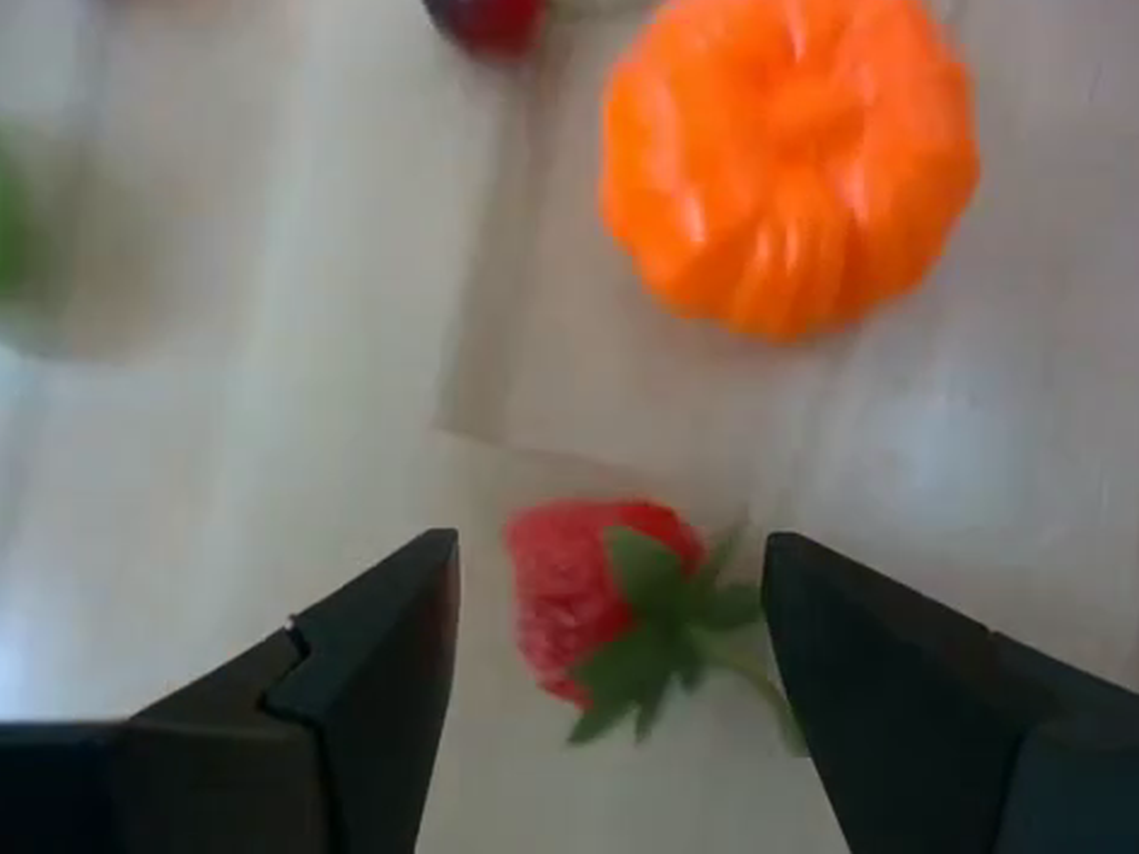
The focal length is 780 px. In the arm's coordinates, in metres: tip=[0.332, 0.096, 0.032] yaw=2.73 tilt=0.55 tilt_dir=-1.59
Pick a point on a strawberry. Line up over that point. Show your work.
Strawberry: at (594, 606)
Going straight down, the gripper lands at: (614, 564)
Offset right in the image ≈ -0.002 m
Offset up in the image ≈ -0.005 m
Image right, in the arm's axes = (cos(yaw), sin(yaw)) = (cos(2.73), sin(2.73)) = (-0.916, 0.400)
Image up, in the arm's axes = (-sin(yaw), cos(yaw)) = (-0.400, -0.916)
Move = offset right × image right + offset up × image up = -0.002 × (-0.916, 0.400) + (-0.005) × (-0.400, -0.916) = (0.004, 0.004) m
Goal = tip + move = (0.332, 0.096) + (0.004, 0.004) = (0.336, 0.100) m
Length of the move = √(0.004² + 0.004²) = 0.006 m
Already lined up (within 0.02 m)? 0.006 < 0.02, so yes
